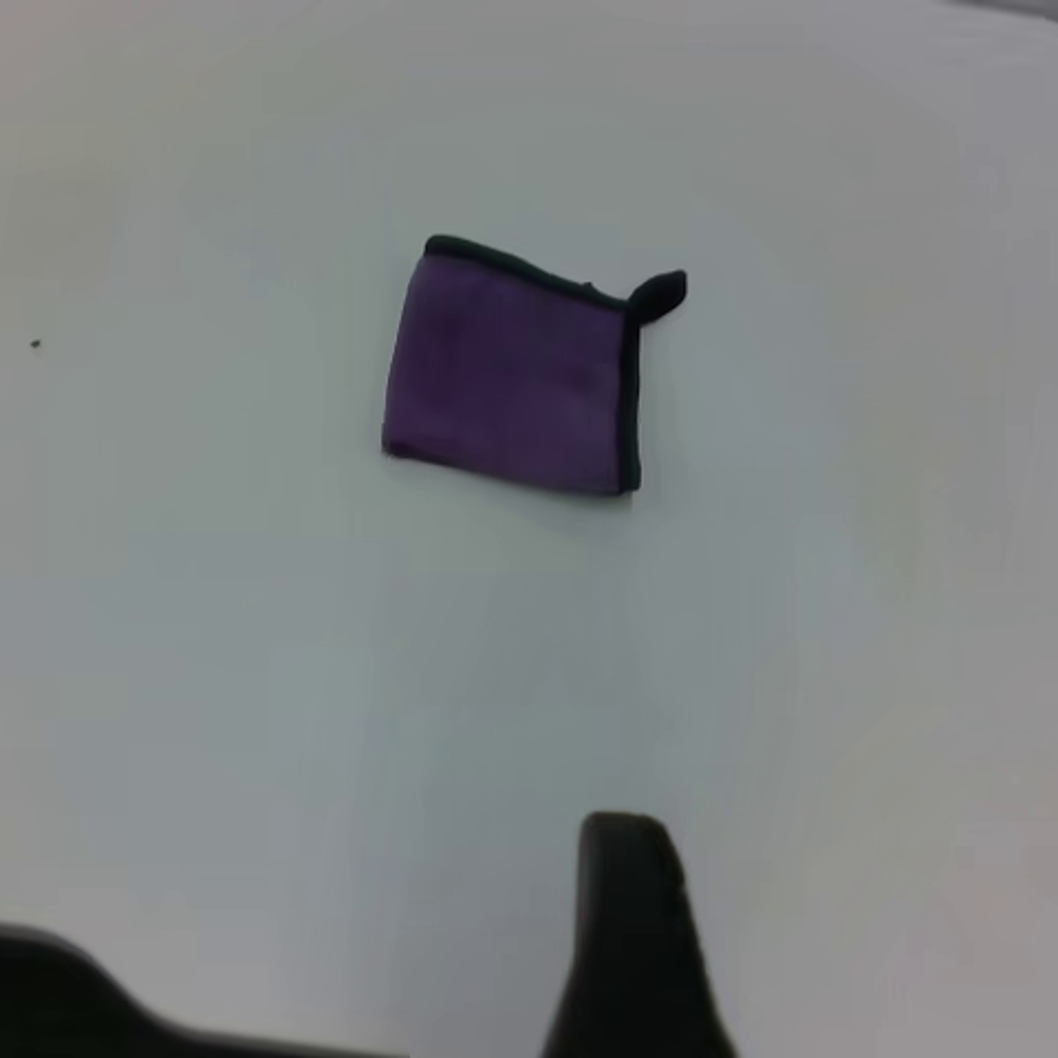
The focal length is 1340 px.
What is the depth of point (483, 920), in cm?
48.5
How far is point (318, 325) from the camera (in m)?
0.603
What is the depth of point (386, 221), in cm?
63.7
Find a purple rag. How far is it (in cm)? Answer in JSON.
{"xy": [514, 369], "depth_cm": 59.2}
